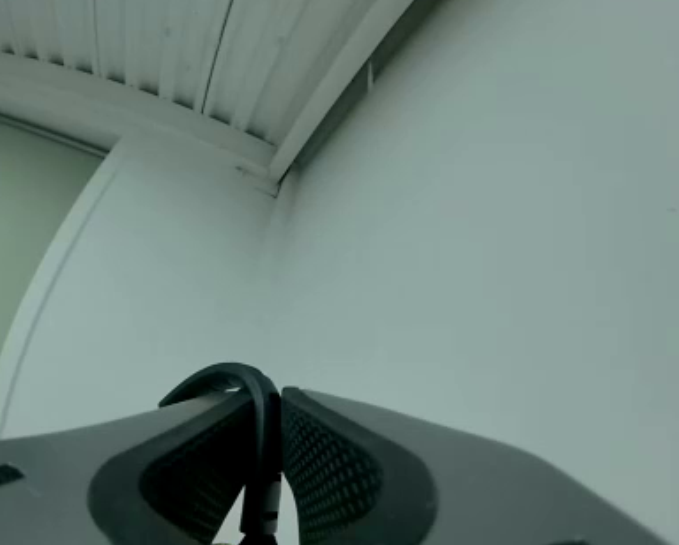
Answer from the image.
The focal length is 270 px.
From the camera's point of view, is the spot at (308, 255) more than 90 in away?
No

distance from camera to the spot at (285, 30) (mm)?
~915 mm

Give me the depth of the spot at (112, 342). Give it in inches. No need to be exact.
~33 in

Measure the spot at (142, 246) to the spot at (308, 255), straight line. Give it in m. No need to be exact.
~0.78 m

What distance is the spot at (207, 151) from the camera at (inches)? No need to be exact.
~52 in

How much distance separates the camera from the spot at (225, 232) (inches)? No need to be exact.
~50 in

